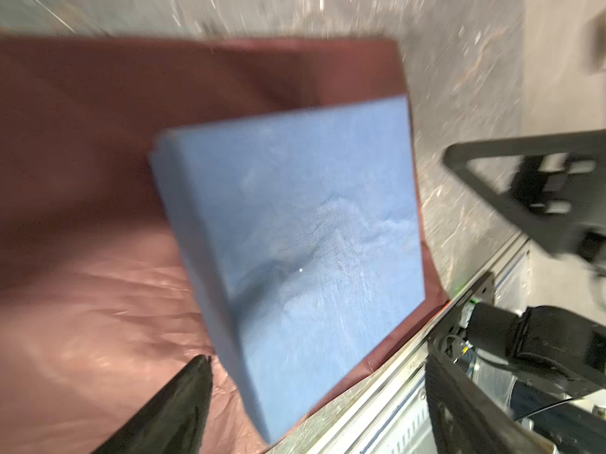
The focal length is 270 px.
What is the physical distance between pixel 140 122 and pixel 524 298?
761 mm

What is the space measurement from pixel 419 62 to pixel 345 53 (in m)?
0.108

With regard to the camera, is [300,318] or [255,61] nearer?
[300,318]

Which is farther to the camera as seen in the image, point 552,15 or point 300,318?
point 552,15

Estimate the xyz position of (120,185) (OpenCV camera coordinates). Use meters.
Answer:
(-0.092, -0.020, 0.143)

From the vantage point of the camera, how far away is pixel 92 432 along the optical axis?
15.2 centimetres

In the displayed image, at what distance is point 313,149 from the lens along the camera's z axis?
117mm

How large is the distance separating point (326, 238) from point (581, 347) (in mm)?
345

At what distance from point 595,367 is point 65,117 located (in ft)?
1.535

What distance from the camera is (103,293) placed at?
0.477 feet

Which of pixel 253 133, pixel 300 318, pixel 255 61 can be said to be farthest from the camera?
pixel 255 61

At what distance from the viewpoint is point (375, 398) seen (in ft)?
0.991

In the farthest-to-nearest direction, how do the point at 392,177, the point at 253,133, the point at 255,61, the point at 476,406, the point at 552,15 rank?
the point at 552,15, the point at 255,61, the point at 392,177, the point at 253,133, the point at 476,406

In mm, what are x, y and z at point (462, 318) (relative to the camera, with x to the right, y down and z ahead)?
(233, 124, 383)

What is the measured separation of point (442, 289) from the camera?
36.1 centimetres

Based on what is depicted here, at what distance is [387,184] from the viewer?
0.149 meters

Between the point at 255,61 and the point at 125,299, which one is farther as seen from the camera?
the point at 255,61

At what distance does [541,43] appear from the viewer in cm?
45.3

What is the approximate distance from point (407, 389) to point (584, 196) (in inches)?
11.60

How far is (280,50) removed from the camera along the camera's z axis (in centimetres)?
18.1

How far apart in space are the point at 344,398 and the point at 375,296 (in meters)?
0.168

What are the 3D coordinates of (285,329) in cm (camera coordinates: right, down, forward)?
(-0.7, 4.2, 12.2)

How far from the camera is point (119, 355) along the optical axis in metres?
0.154
